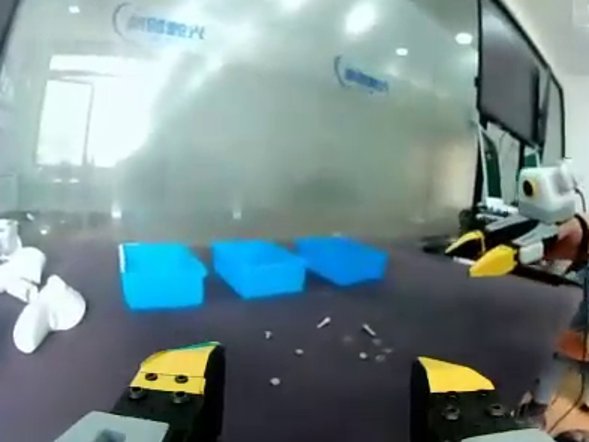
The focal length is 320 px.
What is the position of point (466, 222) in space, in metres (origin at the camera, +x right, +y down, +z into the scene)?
(0.499, 0.005, 0.829)

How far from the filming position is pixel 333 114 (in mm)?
909

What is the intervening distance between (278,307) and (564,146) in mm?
3735

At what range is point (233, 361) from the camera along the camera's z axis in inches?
11.54

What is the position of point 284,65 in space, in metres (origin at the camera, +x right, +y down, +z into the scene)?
(-0.035, -0.425, 0.797)

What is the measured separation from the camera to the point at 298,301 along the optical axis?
46.7 centimetres

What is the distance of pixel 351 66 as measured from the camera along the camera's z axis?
0.91 m

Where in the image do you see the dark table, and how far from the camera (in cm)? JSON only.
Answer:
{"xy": [102, 379], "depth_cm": 22.1}

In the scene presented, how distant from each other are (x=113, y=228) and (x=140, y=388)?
690 millimetres

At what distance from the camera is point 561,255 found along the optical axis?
319mm

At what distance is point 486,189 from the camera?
83.8cm

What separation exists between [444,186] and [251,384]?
1.26 metres

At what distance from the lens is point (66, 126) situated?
54.9 cm

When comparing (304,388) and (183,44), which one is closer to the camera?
(304,388)

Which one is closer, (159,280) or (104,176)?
(159,280)

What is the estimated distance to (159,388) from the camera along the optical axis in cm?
7.4

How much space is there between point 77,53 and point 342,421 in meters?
0.82

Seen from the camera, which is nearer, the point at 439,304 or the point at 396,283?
the point at 439,304
